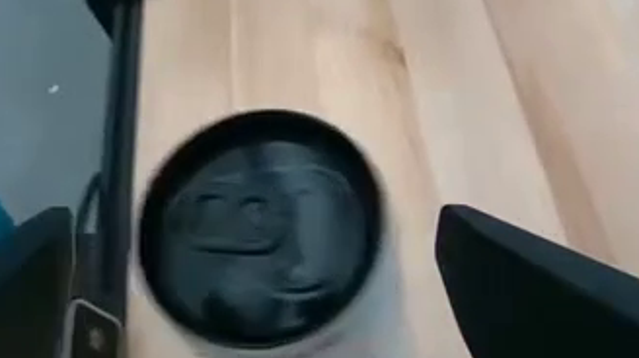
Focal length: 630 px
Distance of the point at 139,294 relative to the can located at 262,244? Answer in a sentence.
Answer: It comes to 18.5 centimeters.
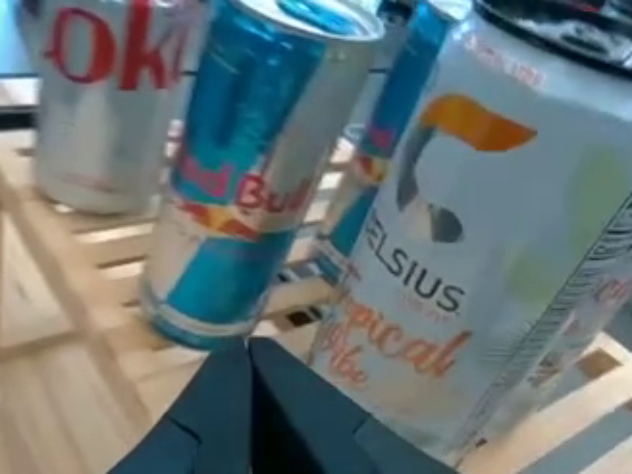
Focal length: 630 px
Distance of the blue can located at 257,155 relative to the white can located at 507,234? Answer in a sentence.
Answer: It comes to 8.5 centimeters.
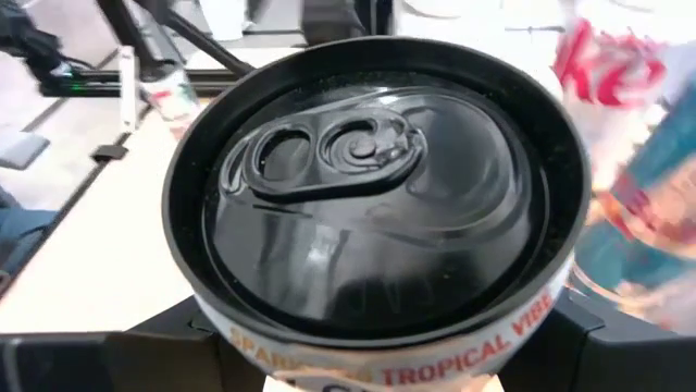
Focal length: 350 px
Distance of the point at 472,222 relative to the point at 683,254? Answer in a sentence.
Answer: It comes to 15.0 centimeters.
